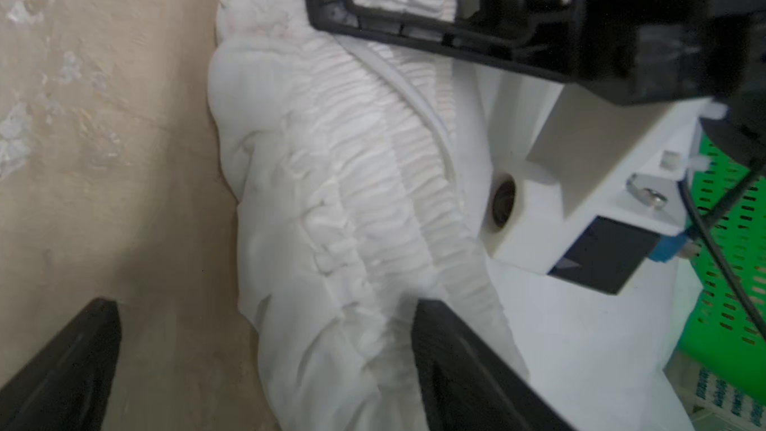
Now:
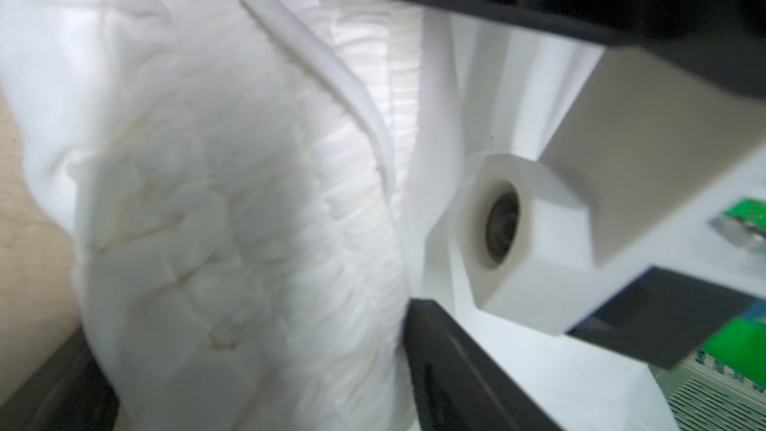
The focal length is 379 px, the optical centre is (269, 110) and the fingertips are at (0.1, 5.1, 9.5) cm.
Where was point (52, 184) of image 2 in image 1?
[234, 158]
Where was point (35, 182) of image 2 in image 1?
[225, 158]
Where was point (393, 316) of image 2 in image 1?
[440, 251]
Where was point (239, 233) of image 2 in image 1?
[342, 188]
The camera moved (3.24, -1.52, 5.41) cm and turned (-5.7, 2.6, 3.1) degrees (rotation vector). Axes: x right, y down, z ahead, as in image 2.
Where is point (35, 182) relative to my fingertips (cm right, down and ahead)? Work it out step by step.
Same point in image 1: (225, 158)
Lens distortion: small
Corrected for the turn = (225, 158) rotated by (5.7, -2.6, -3.1) degrees = (210, 123)
Shift in x = 210 − 35 = 175 px
Pixels from centre = 210 − 269 = -59 px
Depth = (focal length × move right − pixels from centre × move ahead) / shift = (379 × 3.24 − (-59) × 5.41) / 175 = (1227.96 − (-319.19)) / 175 = 1547.15 / 175 = 8.8 cm
Right of the camera = (x − centre x) × depth / focal length = (35 − 269) × 8.8 / 379 = -5.4 cm
Down from the camera = (y − centre y) × depth / focal length = (182 − 110) × 8.8 / 379 = 1.7 cm
Offset = (right, down, depth) − fingertips = (-5.4, 1.7, 8.8) − (0.1, 5.1, 9.5) = (-5.5, -3.4, -0.7) cm
If I closed now, would that point be between the fingertips? no
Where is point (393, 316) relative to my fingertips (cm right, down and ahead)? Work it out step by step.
Same point in image 1: (440, 251)
Lens distortion: small
Corrected for the turn = (440, 251) rotated by (5.7, -2.6, -3.1) degrees = (421, 199)
Shift in y = 199 − 316 = -117 px
Pixels from centre = 199 − 110 = 89 px
Depth = (focal length × move down − pixels from centre × move ahead) / shift = (379 × (-1.52) − 89 × 5.41) / (-117) = (-576.08 − 481.49) / (-117) = -1057.57 / (-117) = 9.0 cm
Right of the camera ≈ 3.0 cm
Down from the camera ≈ 4.6 cm
Offset = (right, down, depth) − fingertips = (3.0, 4.6, 9.0) − (0.1, 5.1, 9.5) = (2.9, -0.5, -0.5) cm
If I closed now, would that point be between the fingertips? maybe
